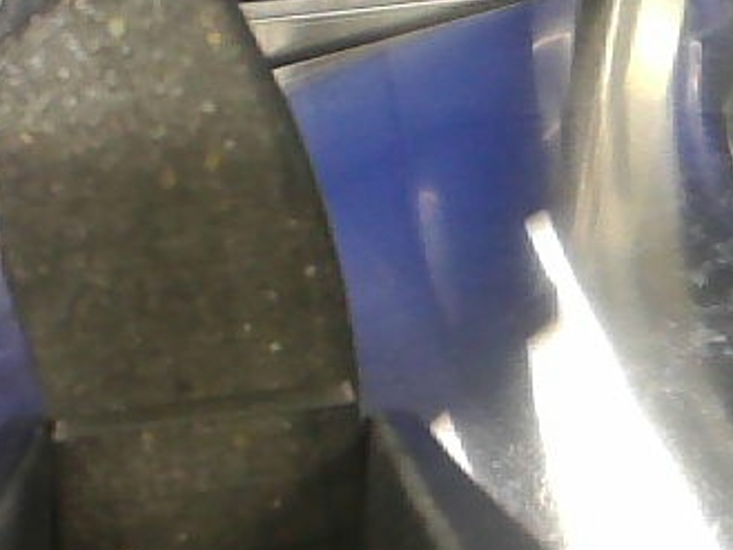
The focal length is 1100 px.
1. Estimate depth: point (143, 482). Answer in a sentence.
The depth is 11.4 centimeters.
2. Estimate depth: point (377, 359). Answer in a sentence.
The depth is 47.1 centimeters.
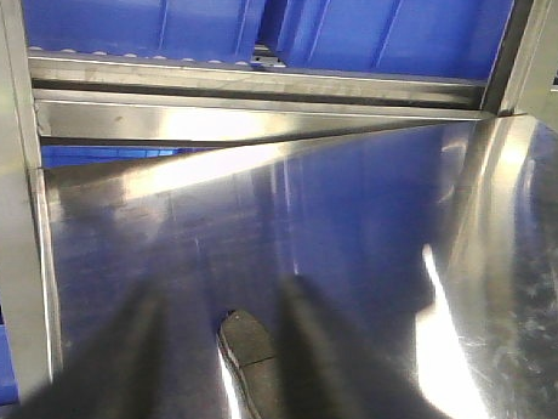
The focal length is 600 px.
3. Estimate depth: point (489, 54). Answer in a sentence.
The depth is 82.7 centimeters.
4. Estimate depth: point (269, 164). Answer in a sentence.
The depth is 62.7 centimeters.
